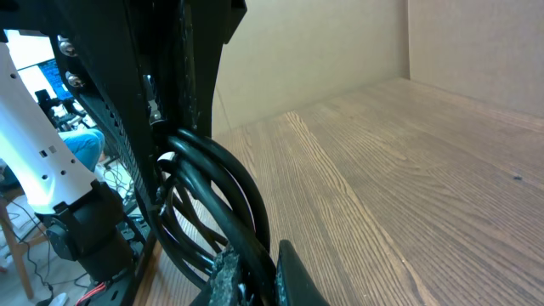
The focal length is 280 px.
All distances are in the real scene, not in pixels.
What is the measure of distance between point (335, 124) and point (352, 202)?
1.080 ft

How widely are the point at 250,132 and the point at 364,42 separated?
0.460 m

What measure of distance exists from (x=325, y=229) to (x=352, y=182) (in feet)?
0.391

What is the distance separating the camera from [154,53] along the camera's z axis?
0.098m

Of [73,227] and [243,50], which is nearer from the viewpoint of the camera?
[73,227]

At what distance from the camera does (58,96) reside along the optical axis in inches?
85.11

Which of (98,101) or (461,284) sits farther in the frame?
(461,284)

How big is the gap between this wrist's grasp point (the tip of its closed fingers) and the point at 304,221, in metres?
0.355

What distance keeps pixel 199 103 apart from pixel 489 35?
0.699m

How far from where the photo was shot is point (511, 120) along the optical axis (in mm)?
521

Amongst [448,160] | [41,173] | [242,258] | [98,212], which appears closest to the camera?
[242,258]

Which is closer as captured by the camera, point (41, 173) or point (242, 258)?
point (242, 258)

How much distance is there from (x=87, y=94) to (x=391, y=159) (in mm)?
514

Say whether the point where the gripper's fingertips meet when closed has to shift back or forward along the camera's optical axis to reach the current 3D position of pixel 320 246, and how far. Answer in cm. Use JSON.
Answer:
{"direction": "forward", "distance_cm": 28.9}

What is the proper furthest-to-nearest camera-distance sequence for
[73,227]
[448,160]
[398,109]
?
[398,109] → [448,160] → [73,227]

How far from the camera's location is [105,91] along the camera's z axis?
8.3cm

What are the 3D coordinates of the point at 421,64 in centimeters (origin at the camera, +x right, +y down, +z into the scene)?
(44.5, -25.7, 80.7)

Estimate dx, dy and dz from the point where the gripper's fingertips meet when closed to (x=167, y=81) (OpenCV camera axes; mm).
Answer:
(-37, -60, 4)

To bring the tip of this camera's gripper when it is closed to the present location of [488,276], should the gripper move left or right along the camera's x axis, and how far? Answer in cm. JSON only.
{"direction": "right", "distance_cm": 22.8}

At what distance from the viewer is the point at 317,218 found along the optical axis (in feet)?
1.422

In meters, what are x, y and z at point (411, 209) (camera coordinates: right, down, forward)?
(0.205, 0.084, 0.396)

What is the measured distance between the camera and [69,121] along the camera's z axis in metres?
2.304

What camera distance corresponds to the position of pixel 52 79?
7.040 ft

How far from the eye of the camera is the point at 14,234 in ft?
5.935

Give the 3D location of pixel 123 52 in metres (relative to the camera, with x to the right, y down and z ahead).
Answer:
(-0.045, -0.031, 0.084)

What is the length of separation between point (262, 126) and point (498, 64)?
594mm

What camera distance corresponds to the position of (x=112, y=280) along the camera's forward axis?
1.285ft
